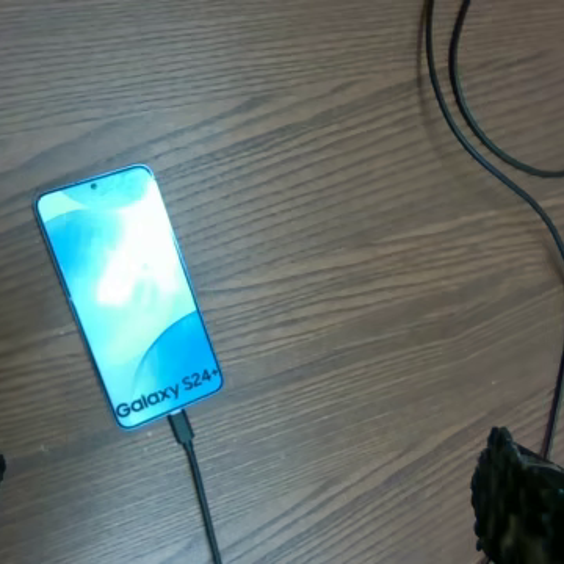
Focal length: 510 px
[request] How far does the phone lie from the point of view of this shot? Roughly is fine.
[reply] 12 inches, roughly.
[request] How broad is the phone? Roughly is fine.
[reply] Maybe 3 inches.
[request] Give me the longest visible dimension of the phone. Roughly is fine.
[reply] 6 inches end to end.
